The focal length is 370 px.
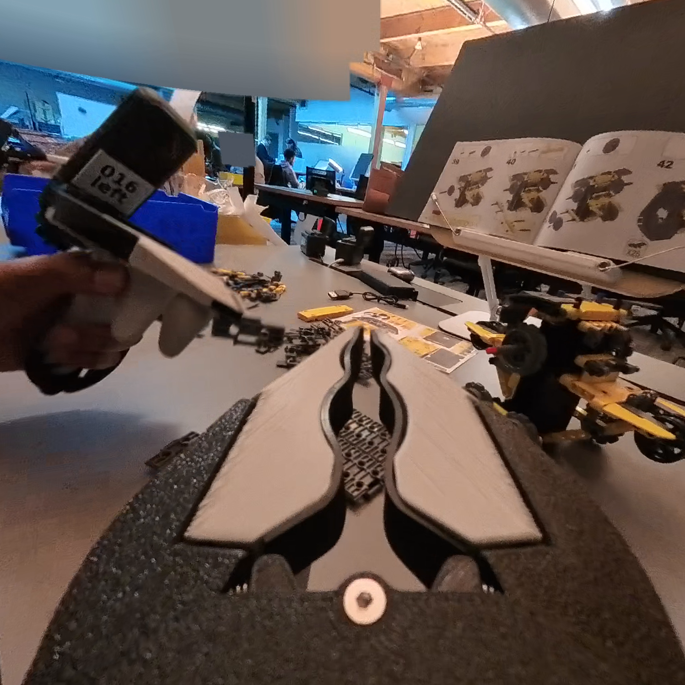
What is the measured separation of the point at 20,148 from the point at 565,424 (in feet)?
4.762

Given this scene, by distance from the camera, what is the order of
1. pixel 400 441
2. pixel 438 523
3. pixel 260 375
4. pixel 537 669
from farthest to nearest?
pixel 260 375 → pixel 400 441 → pixel 438 523 → pixel 537 669

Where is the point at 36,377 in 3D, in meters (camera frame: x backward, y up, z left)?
(-0.254, -0.025, 0.195)

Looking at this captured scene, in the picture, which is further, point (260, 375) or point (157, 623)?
point (260, 375)

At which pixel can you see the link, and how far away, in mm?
(251, 332), 207 mm

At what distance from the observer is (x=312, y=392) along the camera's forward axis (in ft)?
0.325

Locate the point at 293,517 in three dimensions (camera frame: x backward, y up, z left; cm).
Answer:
(-6.6, -3.2, 0.9)

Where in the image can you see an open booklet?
(599, 198)

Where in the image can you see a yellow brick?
[326, 313]

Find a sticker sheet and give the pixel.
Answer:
(428,348)

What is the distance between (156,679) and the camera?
44mm

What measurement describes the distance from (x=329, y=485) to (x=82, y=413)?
0.925ft

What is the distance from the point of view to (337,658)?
0.044 metres

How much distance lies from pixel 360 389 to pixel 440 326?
25.4cm

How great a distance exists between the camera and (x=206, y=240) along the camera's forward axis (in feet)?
2.359

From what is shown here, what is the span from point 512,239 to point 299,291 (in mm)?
344

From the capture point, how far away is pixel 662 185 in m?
0.354

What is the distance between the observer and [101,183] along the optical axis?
0.276m

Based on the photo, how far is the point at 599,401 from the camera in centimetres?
23.1

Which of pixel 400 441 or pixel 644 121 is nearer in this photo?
pixel 400 441

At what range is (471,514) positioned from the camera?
6.4 cm
